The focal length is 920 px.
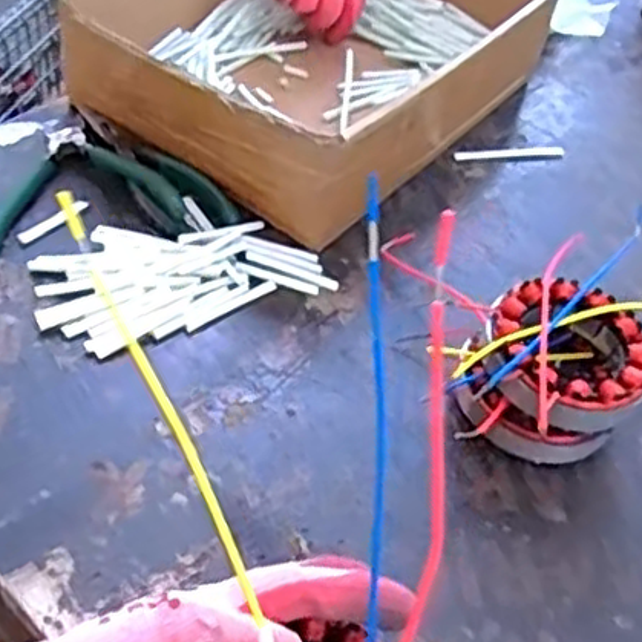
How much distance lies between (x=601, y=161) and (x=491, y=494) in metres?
0.328

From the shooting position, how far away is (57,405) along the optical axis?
0.483m

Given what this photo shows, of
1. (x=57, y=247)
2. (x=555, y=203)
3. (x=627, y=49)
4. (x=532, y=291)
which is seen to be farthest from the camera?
(x=627, y=49)

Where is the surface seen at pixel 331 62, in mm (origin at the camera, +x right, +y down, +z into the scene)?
(9, -216, 744)

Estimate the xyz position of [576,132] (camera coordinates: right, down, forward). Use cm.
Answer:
(20.6, -15.2, 72.5)

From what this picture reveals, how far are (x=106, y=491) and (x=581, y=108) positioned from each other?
508 millimetres

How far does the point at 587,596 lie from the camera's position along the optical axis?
0.452 m

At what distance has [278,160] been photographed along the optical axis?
0.568 metres

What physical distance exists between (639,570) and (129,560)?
24.6 cm

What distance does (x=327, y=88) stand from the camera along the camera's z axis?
69.8 centimetres

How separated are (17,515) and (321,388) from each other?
0.555ft

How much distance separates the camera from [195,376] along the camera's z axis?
0.509 meters

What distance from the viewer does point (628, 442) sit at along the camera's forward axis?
51.6cm

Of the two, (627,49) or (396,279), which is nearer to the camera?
(396,279)

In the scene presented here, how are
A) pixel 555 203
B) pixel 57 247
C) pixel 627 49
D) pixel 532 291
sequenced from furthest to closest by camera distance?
pixel 627 49 → pixel 555 203 → pixel 57 247 → pixel 532 291

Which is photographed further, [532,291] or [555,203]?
[555,203]

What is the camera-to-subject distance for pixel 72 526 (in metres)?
0.441

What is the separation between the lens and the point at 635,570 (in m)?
0.462

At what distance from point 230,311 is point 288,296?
0.123 ft

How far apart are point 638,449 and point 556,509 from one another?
6.6cm

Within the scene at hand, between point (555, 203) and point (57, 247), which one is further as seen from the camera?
point (555, 203)

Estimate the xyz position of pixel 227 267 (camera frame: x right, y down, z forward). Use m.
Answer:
(-0.057, -0.034, 0.554)

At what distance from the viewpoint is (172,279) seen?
1.769 feet
